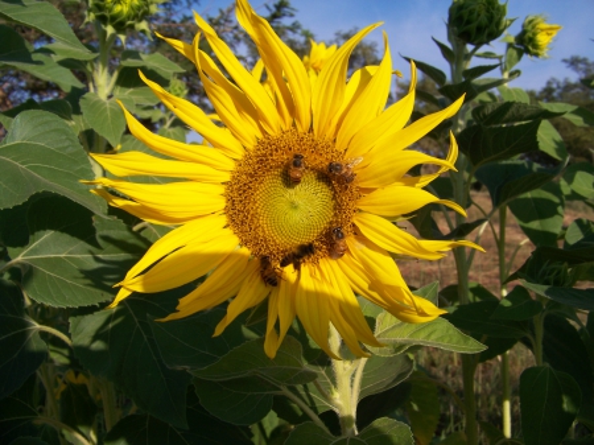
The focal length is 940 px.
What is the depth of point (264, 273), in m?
0.395
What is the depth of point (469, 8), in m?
0.504
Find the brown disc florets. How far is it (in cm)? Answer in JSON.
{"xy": [289, 197], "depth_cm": 41.1}
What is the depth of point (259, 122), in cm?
40.8
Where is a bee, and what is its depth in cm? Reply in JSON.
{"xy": [343, 169], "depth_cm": 38.9}
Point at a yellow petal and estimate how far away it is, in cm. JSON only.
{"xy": [159, 167], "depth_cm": 39.6}
